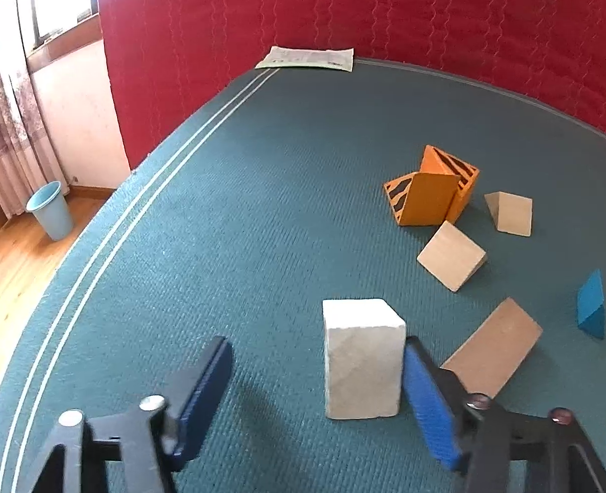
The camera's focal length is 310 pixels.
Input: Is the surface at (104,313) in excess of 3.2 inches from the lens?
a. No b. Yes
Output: b
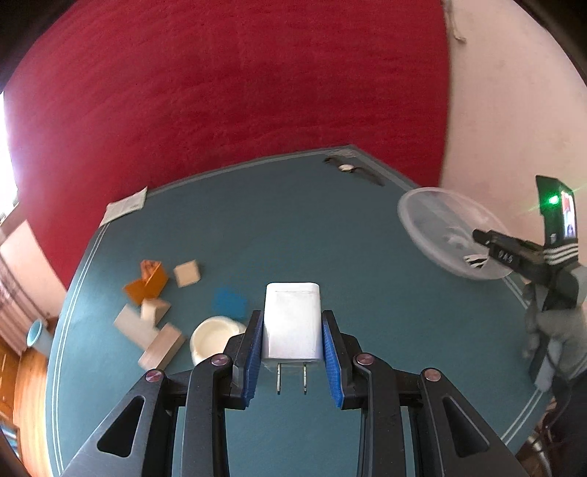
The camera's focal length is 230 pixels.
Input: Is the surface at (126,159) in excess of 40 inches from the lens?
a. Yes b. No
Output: b
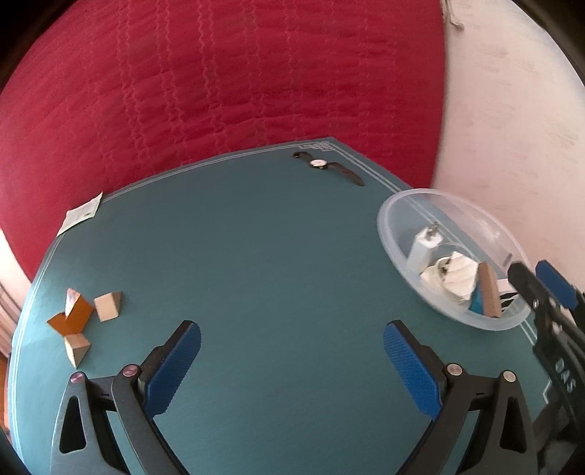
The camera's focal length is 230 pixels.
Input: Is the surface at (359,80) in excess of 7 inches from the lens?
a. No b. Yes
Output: b
